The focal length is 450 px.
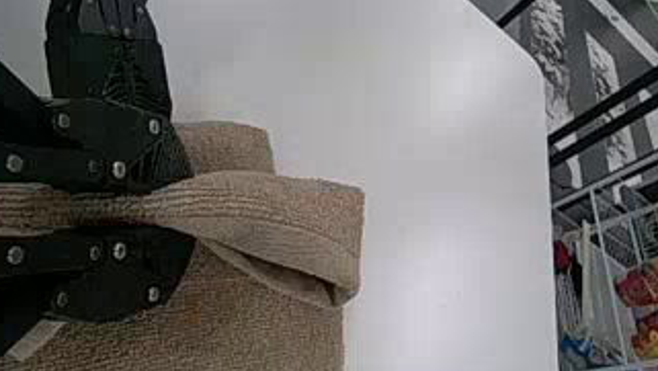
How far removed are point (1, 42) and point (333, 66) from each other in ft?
0.85

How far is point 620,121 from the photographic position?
2.09 m

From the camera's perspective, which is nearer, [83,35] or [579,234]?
[83,35]

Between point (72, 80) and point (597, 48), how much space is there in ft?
15.10

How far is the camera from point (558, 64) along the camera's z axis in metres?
3.17

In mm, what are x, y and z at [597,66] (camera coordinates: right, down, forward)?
(2236, -990, 3640)

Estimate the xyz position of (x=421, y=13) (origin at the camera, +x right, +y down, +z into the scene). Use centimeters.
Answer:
(12.2, -22.6, 59.1)

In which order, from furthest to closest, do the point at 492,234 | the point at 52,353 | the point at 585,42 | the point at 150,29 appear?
the point at 585,42 → the point at 492,234 → the point at 150,29 → the point at 52,353

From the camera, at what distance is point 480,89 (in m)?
0.58

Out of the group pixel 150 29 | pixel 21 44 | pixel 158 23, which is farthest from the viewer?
pixel 158 23

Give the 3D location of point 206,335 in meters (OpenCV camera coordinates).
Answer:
(-0.064, 0.079, 0.232)

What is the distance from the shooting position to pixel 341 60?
449 mm

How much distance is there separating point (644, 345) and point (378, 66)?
1.33 metres

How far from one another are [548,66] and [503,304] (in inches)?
122.21

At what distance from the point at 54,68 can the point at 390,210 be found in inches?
10.21

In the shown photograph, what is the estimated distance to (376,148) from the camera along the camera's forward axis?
0.41 meters

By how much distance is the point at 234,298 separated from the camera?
0.808 feet

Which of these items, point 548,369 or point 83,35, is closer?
point 83,35

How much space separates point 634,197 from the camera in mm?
2255

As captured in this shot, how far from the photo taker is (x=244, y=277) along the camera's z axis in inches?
9.98

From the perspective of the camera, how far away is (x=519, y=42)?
2.98 meters

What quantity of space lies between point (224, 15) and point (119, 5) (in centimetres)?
16.7

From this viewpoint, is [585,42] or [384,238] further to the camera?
[585,42]
